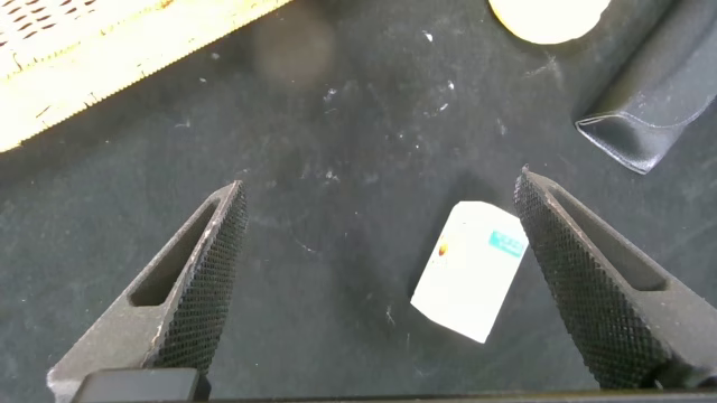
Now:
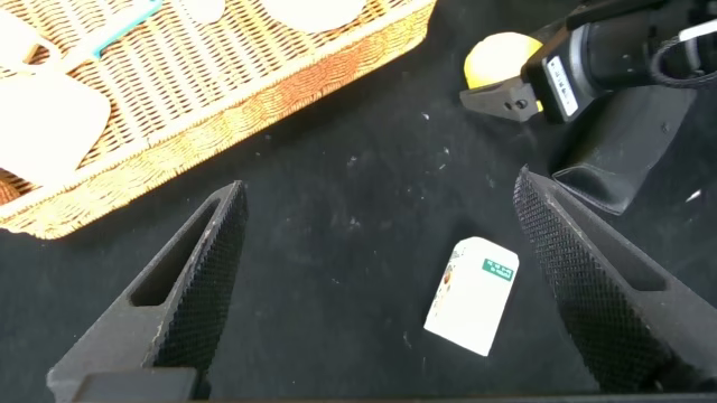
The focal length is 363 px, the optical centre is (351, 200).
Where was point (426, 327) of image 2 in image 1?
[412, 302]
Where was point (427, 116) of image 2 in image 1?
[430, 37]
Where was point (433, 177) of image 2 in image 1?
[432, 119]
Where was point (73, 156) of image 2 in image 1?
out of view
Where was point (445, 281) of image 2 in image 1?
[440, 252]
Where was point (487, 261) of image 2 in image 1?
[496, 234]
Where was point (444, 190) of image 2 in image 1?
[444, 137]
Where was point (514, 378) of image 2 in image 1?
[506, 354]
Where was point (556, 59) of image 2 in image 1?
out of view
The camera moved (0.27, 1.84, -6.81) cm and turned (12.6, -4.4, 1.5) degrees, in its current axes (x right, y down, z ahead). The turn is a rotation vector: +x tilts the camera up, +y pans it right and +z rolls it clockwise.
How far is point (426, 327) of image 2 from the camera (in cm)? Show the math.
Same point in image 1: (412, 302)
Lens distortion: small
With the camera's turn undone = (412, 302) rotated by (-12.6, 4.4, -1.5) degrees = (452, 396)
Disparity in y = 396 - 327 = 69 px
Pixels from centre = 396 - 200 = 196 px
Depth = (focal length * move down - pixels from centre * move ahead) / disparity = (363 * 1.84 - 196 * (-6.81)) / 69 = (667.92 - (-1334.76)) / 69 = 2002.68 / 69 = 29.0 cm
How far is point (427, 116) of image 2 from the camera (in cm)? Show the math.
Same point in image 1: (430, 37)
Lens distortion: small
With the camera's turn undone = (430, 37) rotated by (-12.6, 4.4, -1.5) degrees = (450, 121)
Disparity in x = 450 - 427 = 23 px
Pixels from centre = 450 - 351 = 99 px
Depth = (focal length * move right - pixels from centre * move ahead) / disparity = (363 * 0.27 - 99 * (-6.81)) / 23 = (98.01 - (-674.19)) / 23 = 772.2 / 23 = 33.6 cm
